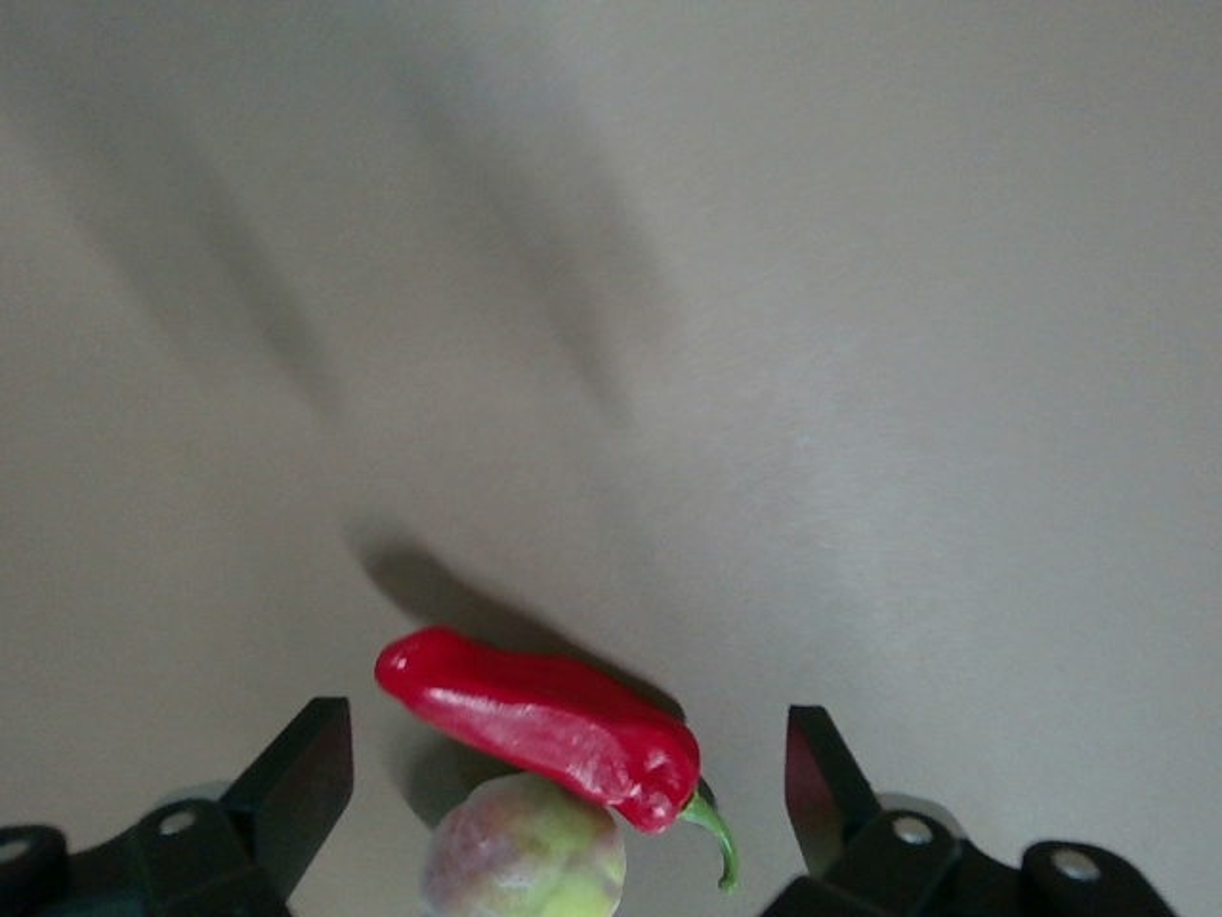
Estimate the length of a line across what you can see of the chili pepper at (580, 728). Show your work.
Real size ≈ 4.1 cm
Endpoints: (552, 780), (609, 676)
Apparent size = √((609 − 552)² + (780 − 676)²) = 119 px
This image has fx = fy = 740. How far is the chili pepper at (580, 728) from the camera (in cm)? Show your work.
Depth = focal length × real size ÷ apparent size = 740 × 4.1 ÷ 119 = 25.5 cm
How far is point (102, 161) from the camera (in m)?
0.222
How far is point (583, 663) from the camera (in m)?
0.285
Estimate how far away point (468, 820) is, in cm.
26.8
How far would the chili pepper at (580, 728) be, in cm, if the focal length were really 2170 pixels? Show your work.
Depth = focal length × real size ÷ apparent size = 2170 × 4.1 ÷ 119 = 74.8 cm
